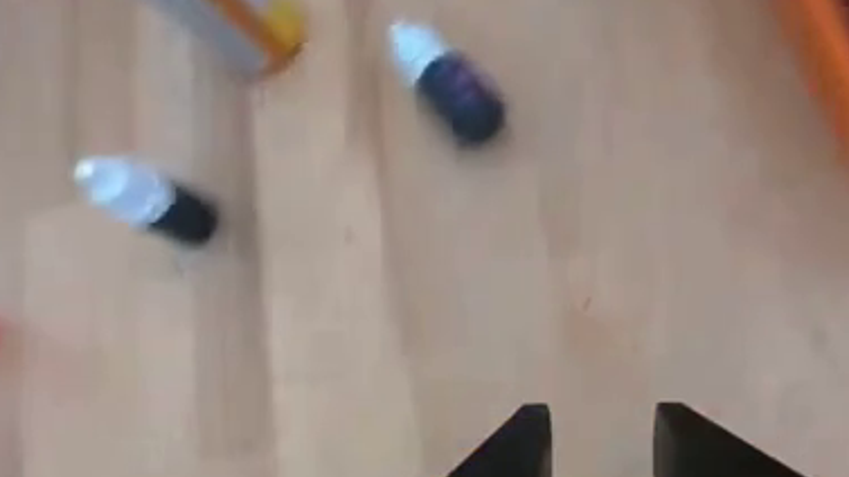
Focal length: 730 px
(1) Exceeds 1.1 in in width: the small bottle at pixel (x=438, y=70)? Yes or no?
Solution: No
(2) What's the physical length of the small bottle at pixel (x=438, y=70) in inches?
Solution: 1.9 in
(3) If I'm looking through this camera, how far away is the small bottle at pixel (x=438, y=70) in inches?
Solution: 8.7 in
